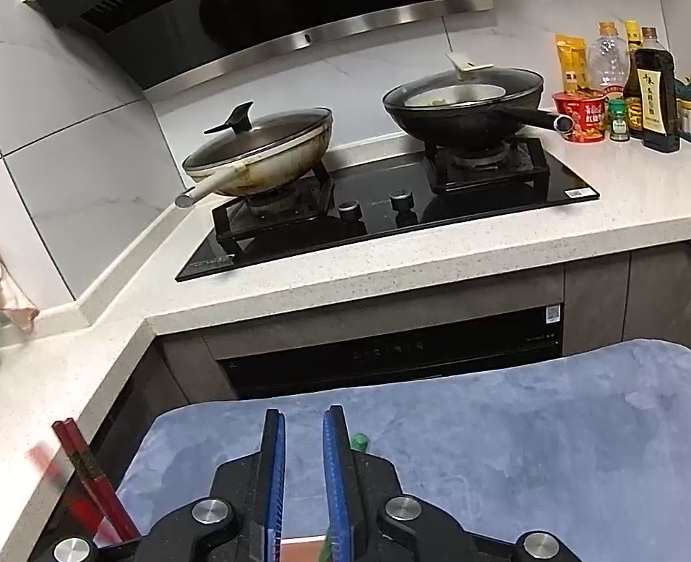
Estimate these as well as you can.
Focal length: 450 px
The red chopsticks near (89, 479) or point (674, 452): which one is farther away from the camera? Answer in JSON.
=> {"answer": "point (674, 452)"}
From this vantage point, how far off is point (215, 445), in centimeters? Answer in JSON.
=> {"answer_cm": 49.1}
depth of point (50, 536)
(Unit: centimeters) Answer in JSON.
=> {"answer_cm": 39.8}
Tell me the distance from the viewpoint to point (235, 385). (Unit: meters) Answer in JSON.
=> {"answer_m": 0.791}
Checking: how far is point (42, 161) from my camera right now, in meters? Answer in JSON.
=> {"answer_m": 0.675}
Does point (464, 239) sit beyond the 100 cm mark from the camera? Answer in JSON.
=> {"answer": false}
